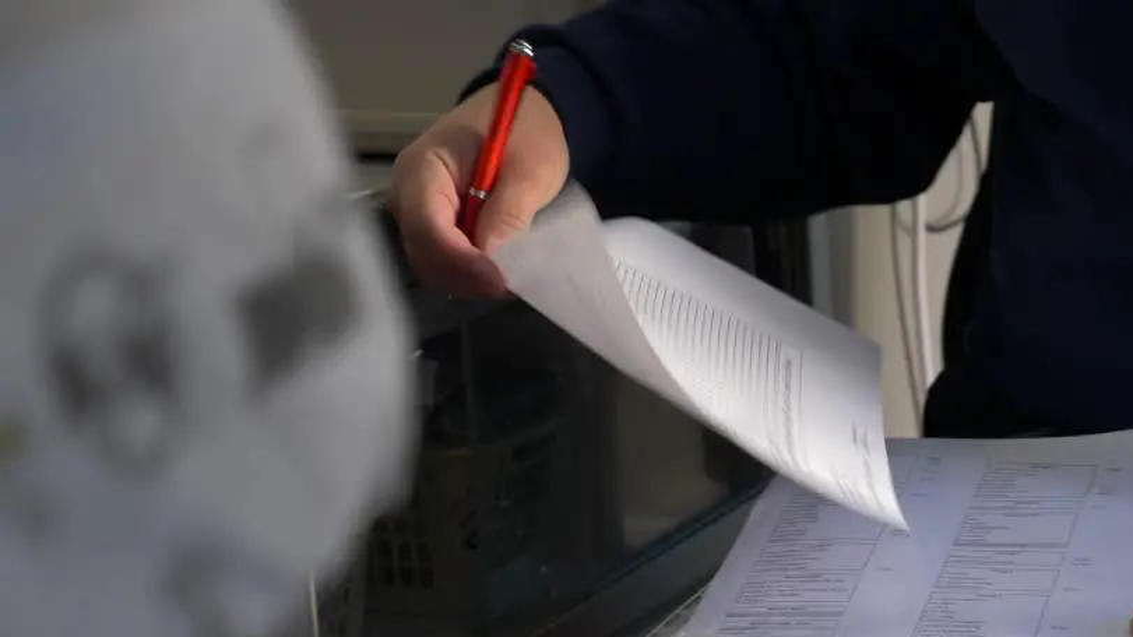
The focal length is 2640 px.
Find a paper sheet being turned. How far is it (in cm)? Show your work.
Position in the image: (715, 348)
Edge pixels: (530, 229), (905, 523)
Apparent size = sqrt((905 - 530)^2 + (523 - 229)^2) = 477 px
Actual size ≈ 21.3 cm
Depth = focal length * actual size / apparent size = 2640 * 21.3 / 477 = 117.9 cm
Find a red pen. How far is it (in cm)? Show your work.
Position in the image: (498, 133)
Edge pixels: (467, 239), (524, 42)
Apparent size = sqrt((524 - 467)^2 + (239 - 42)^2) = 205 px
Actual size ≈ 9.5 cm
Depth = focal length * actual size / apparent size = 2640 * 9.5 / 205 = 122.3 cm
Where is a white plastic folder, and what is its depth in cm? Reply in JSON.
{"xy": [945, 630], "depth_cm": 112.3}
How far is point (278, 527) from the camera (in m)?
0.658
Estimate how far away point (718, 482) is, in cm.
177.2
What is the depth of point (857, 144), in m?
1.393
